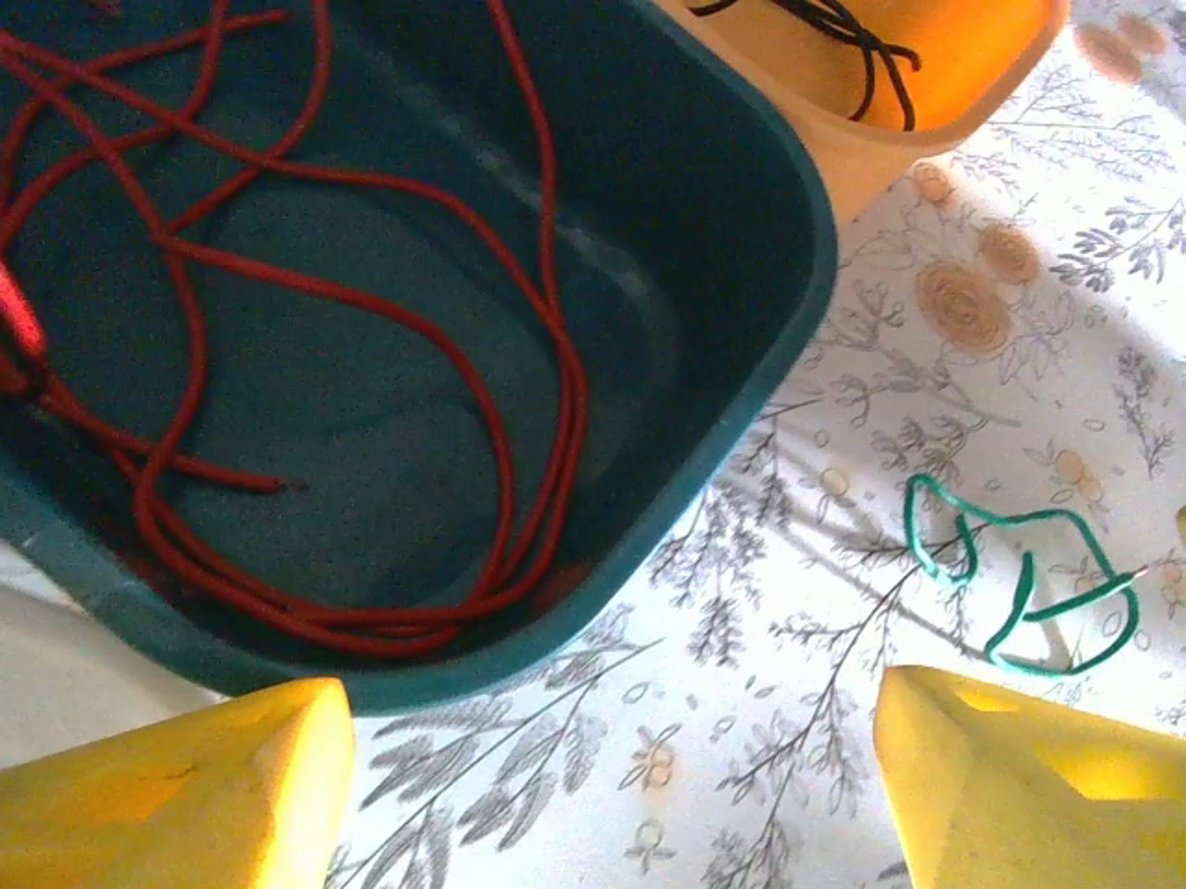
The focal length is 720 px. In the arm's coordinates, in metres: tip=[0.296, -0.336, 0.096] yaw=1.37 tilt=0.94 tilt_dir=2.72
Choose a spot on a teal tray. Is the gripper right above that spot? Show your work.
Teal tray: at (760, 204)
Where the gripper would land: (513, 747)
Error right in the picture ≈ 0.044 m
Error up in the picture ≈ 0.116 m
Picture right, in the arm's axes = (cos(yaw), sin(yaw)) = (cos(1.37), sin(1.37)) = (0.199, 0.980)
Picture up, in the arm's axes = (-sin(yaw), cos(yaw)) = (-0.980, 0.199)
Move = error right * picture right + error up * picture up = 0.044 * (0.199, 0.980) + 0.116 * (-0.980, 0.199) = (-0.105, 0.066) m
New position = tip + move = (0.296, -0.336) + (-0.105, 0.066) = (0.191, -0.270) m
Distance to move = sqrt((-0.105)^2 + 0.066^2) = 0.124 m
Lined up (within 0.02 m)? 0.124 >= 0.02, so no
